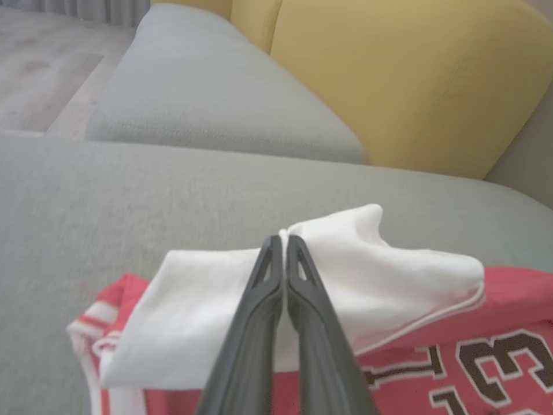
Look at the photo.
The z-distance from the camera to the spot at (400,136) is 62.3 cm.
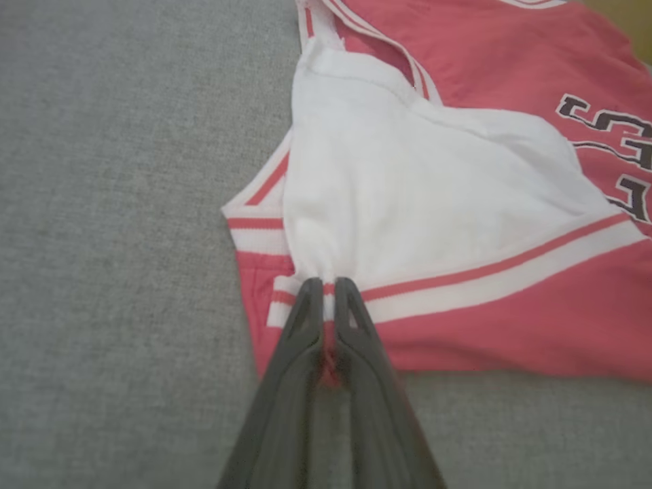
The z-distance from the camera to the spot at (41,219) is 10.1 cm.
